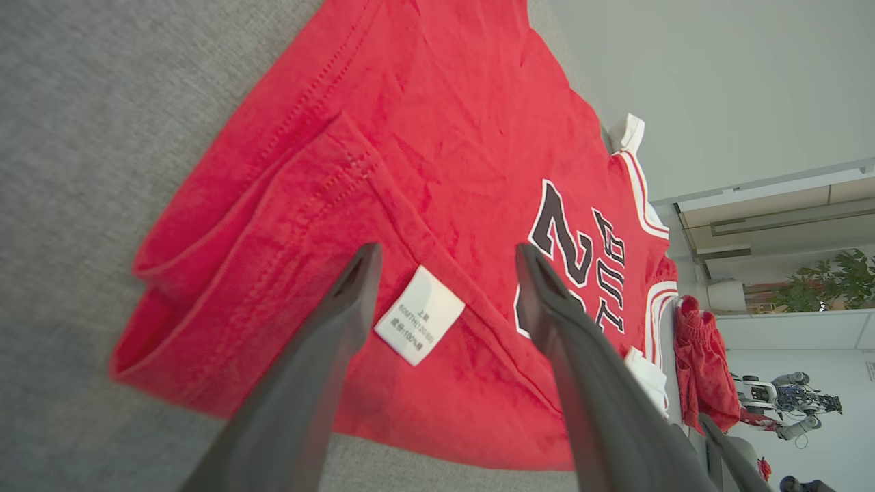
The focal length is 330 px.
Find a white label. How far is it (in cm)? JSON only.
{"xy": [419, 325], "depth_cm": 12.1}
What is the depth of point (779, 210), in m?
2.56
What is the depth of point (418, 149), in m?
0.13
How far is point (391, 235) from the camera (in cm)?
11.7
